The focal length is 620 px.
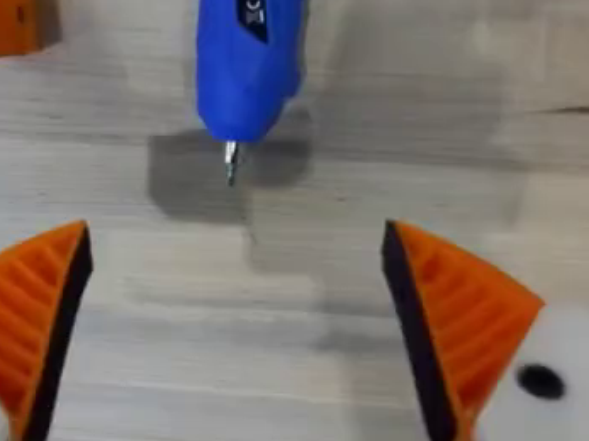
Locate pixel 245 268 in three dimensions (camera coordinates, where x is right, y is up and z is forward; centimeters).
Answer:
(-2.8, -2.7, 34.5)

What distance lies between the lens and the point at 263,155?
1.067ft

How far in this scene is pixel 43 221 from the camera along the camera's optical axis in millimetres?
331

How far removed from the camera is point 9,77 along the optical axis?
0.307 meters

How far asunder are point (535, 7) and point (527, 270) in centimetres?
13.7

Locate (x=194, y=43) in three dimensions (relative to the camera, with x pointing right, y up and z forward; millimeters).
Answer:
(-50, 89, 306)

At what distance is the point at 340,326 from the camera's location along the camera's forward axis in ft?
1.174

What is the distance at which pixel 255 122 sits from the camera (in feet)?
0.925

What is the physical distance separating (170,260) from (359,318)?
0.364ft

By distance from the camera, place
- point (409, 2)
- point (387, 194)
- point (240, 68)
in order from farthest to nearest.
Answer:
point (387, 194), point (409, 2), point (240, 68)

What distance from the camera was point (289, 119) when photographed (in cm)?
32.0

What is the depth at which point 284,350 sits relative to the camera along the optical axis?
1.185 feet

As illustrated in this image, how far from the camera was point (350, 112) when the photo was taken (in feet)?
1.051

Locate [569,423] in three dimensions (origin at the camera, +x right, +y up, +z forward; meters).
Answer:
(0.049, -0.036, 0.117)

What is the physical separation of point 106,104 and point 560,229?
248 mm

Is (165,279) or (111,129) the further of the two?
(165,279)

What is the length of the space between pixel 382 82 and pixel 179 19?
106mm

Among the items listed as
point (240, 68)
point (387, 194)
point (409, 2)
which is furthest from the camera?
point (387, 194)

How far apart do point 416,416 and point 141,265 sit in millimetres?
185

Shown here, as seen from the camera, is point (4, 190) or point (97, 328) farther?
point (97, 328)

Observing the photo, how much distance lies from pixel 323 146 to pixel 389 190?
0.140 ft

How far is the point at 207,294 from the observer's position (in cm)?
34.8
